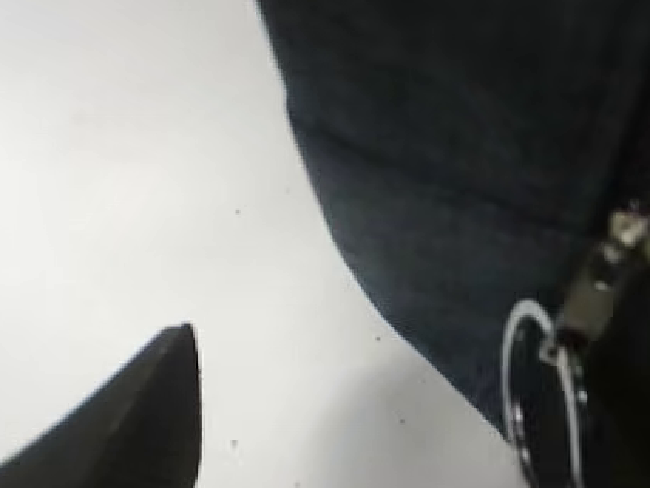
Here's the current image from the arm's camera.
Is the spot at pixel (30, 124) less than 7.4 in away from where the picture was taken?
nope

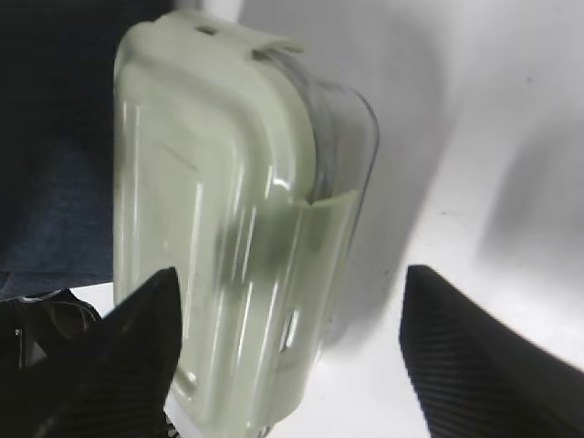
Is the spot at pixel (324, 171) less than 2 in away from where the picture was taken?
nope

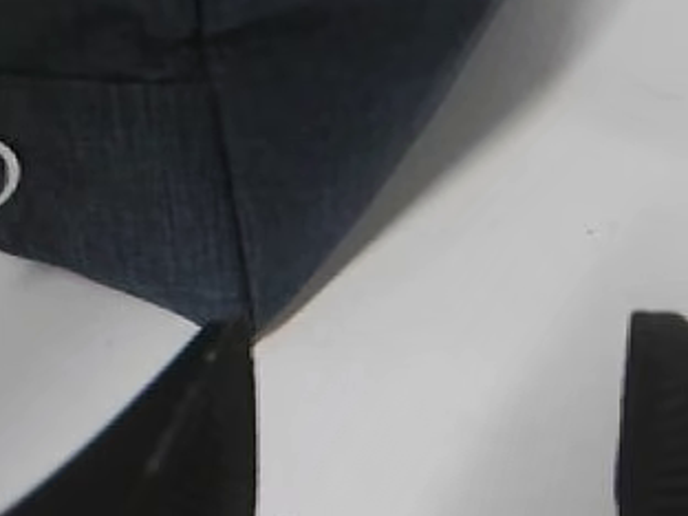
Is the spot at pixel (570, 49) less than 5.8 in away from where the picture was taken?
nope

